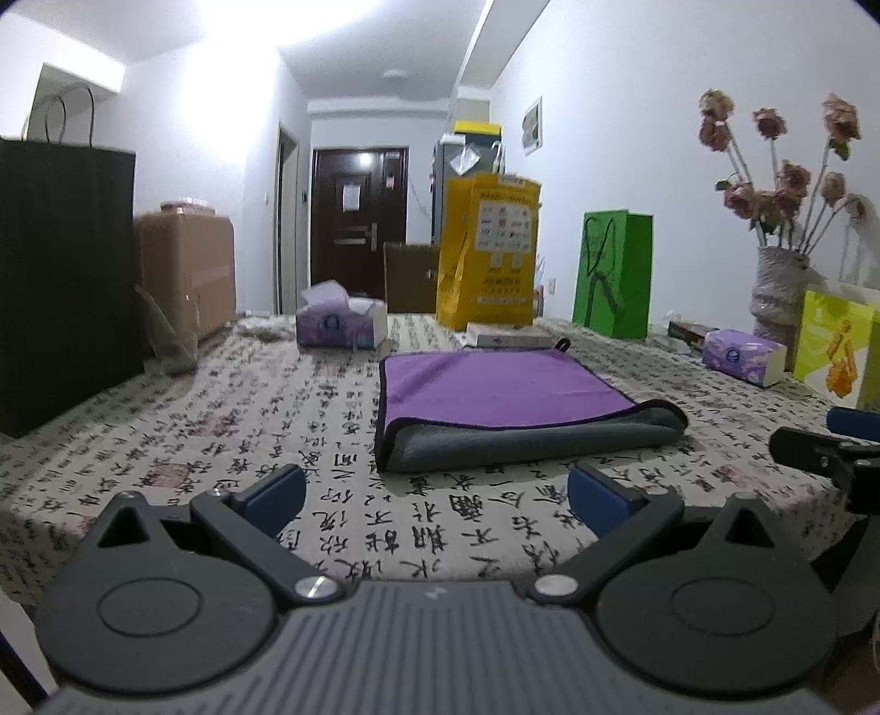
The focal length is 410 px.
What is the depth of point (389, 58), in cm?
297.1
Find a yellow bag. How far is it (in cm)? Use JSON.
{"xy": [490, 252], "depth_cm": 73.1}
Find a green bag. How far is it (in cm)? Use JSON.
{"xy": [612, 273], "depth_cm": 78.6}
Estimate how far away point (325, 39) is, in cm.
252.0
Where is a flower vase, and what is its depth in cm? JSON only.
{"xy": [781, 292], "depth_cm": 56.8}
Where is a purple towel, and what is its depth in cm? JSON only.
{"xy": [494, 381], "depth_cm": 49.2}
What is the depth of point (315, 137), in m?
4.302
